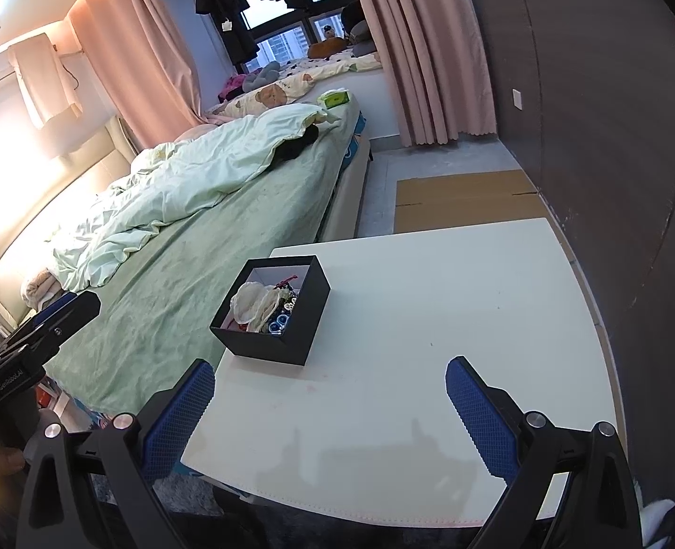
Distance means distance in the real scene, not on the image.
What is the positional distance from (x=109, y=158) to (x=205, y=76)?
1.082m

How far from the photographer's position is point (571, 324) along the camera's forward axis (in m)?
0.227

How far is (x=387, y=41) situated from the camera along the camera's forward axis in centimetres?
117.3

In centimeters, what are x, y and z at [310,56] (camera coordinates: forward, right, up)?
(188.5, -20.3, 178.8)

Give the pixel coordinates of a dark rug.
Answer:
(328, 543)

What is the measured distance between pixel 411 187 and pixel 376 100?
0.665 m

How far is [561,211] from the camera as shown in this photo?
2.783 feet

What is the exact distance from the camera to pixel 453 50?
1.131 meters

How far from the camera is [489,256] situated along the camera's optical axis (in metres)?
0.334

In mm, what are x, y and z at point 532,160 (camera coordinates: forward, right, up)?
(1044, 901, 527)

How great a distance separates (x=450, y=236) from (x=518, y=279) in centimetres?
12.0

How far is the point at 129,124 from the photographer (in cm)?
172.9

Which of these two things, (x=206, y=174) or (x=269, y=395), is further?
(x=206, y=174)

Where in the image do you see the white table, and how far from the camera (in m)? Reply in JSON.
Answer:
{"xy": [446, 335], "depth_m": 0.282}

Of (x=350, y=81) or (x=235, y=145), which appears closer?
(x=235, y=145)

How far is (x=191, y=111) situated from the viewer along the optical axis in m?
1.598

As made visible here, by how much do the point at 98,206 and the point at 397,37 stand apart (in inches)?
69.11

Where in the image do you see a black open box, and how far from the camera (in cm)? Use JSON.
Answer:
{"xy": [309, 313], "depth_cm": 32.7}

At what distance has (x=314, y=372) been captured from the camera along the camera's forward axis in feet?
0.991

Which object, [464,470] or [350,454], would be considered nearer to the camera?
[464,470]
